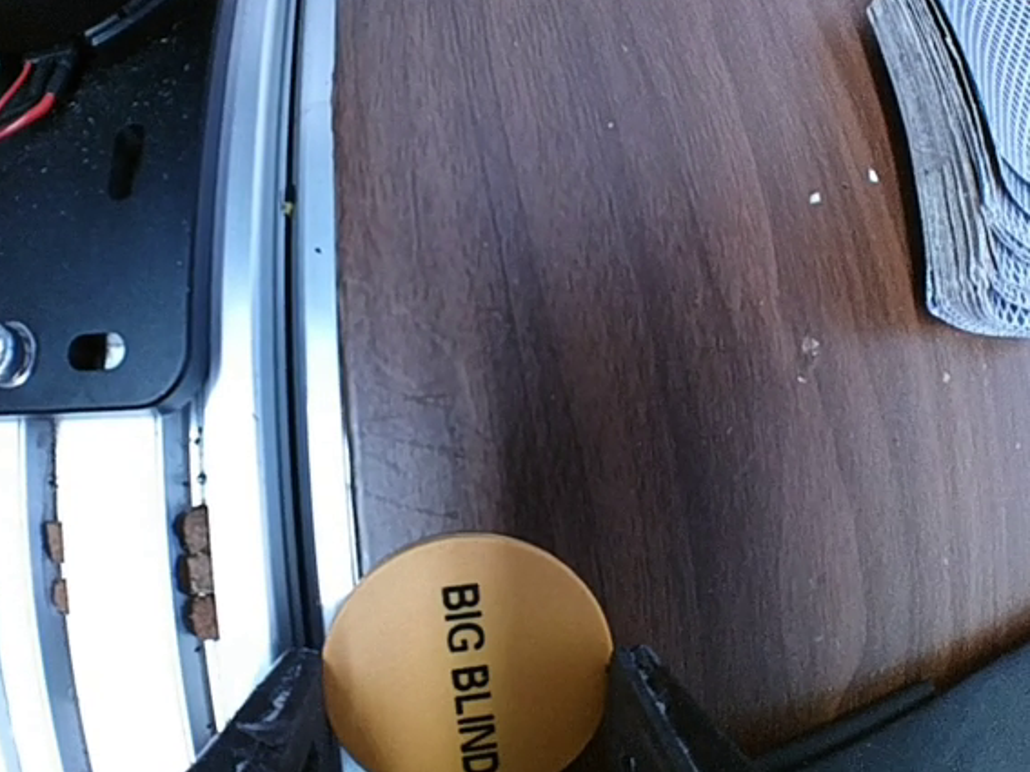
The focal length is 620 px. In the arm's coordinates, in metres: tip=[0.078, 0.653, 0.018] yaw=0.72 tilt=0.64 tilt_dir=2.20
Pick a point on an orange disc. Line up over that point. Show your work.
Orange disc: pixel (467, 654)
Spot straight below the gripper: (466, 682)
Offset right in the picture: about 0.000 m
Offset up in the picture: about 0.007 m
Picture right, in the arm's axes = (cos(yaw), sin(yaw)) = (cos(0.72), sin(0.72)) = (0.752, 0.659)
Picture up, in the arm's axes = (-sin(yaw), cos(yaw)) = (-0.659, 0.752)
Move = offset right * picture right + offset up * picture up = 0.000 * (0.752, 0.659) + 0.007 * (-0.659, 0.752) = (-0.005, 0.005) m
Goal = tip + move = (0.078, 0.653) + (-0.005, 0.005) = (0.073, 0.658) m
Length of the move = sqrt((-0.005)^2 + 0.005^2) = 0.007 m
Lined up before the move (within 0.02 m)? 0.007 < 0.02, so yes
